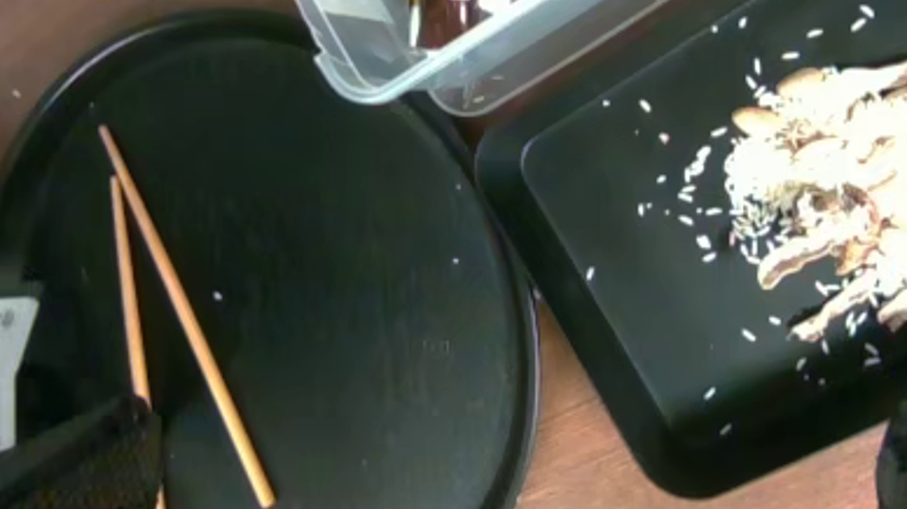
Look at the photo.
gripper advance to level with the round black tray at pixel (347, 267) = 273 millimetres
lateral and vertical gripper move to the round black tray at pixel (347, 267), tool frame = 91 millimetres left / 148 millimetres down
